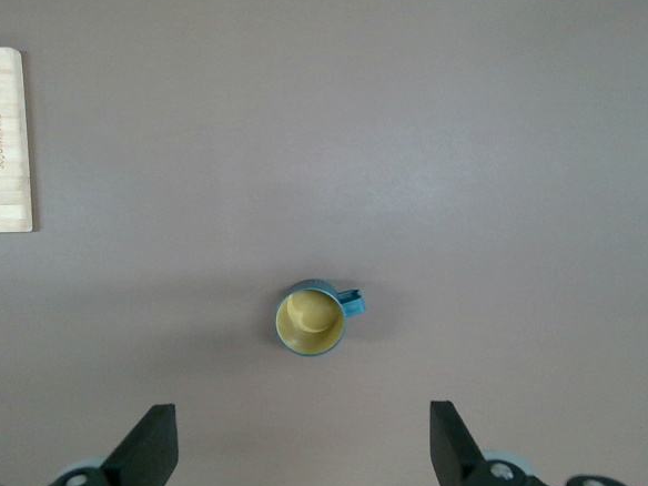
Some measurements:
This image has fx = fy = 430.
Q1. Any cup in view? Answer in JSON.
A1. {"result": true}

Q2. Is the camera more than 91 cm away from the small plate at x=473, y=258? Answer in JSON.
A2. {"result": null}

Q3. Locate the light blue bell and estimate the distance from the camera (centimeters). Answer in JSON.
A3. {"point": null, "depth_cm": null}

